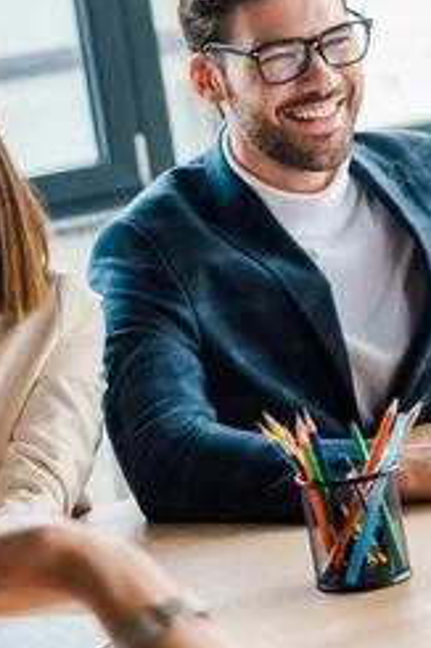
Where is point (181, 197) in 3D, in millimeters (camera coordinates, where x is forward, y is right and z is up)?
(2335, -42, 155)

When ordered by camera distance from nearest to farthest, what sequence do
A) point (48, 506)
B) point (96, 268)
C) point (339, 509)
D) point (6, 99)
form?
point (339, 509) → point (48, 506) → point (96, 268) → point (6, 99)

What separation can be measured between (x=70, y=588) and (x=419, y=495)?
92 cm

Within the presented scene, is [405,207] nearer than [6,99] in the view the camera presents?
Yes

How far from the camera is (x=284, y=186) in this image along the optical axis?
7.78 ft

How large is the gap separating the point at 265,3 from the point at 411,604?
101cm

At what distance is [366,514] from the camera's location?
1.57 meters

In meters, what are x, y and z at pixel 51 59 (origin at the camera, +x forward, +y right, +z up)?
(3.46, -0.30, 0.48)

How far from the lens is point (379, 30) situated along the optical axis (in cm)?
374

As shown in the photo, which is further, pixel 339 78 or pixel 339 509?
pixel 339 78

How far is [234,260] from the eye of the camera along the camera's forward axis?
228 cm

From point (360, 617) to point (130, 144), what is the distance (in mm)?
2043

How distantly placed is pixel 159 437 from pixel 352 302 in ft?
1.54

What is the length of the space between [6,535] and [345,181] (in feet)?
4.82

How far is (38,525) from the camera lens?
3.29 ft

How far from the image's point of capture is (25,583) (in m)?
1.00

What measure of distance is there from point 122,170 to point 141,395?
1.36m

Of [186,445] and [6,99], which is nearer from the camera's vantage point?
[186,445]

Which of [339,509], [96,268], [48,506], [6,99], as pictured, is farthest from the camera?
[6,99]

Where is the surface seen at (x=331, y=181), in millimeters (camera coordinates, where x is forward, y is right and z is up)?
(2392, 144, 177)

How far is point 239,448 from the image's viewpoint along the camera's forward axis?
191cm

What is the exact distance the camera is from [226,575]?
67.2 inches

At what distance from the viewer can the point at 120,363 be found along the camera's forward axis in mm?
2160
